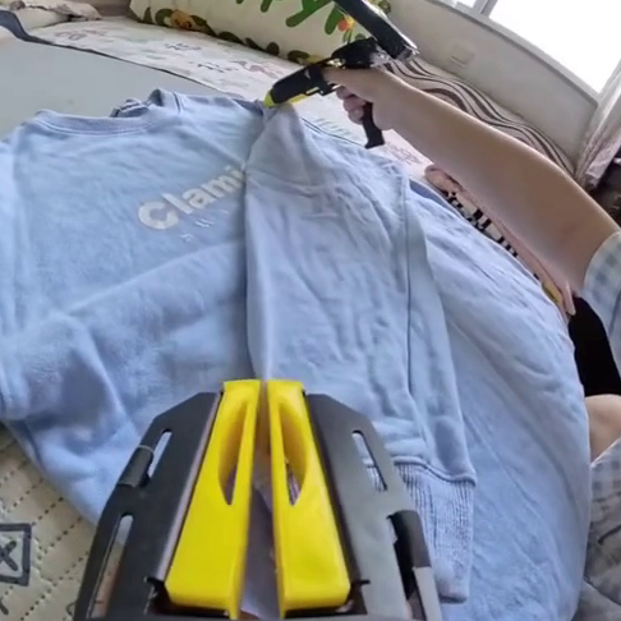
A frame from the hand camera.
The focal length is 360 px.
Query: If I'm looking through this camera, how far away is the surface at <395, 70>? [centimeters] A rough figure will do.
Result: about 148 centimeters
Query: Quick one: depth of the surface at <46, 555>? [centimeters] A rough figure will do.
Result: about 12 centimeters
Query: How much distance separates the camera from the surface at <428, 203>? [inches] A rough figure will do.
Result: about 22 inches
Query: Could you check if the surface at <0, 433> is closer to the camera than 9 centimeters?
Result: no
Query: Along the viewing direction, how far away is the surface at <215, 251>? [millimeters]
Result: about 281 millimeters
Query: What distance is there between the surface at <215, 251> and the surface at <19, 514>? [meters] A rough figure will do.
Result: about 0.23 meters
